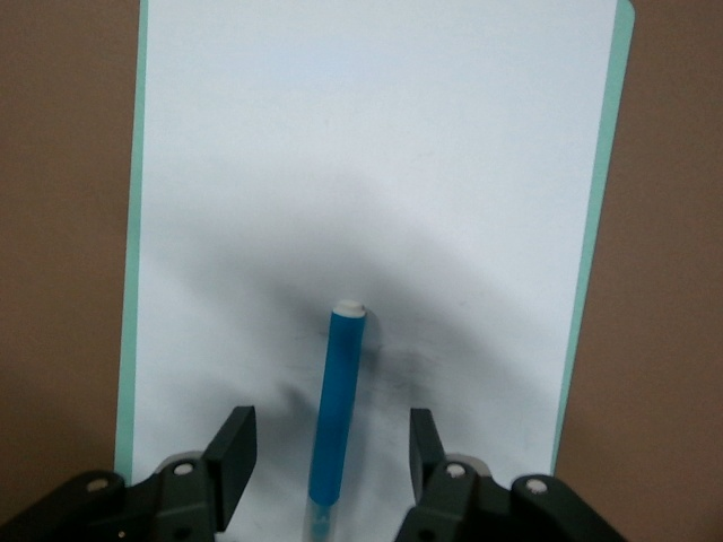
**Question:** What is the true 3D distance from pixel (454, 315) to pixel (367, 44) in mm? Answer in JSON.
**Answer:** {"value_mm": 132}

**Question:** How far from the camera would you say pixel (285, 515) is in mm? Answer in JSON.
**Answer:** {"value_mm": 223}

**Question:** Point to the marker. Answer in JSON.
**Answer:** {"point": [340, 384]}

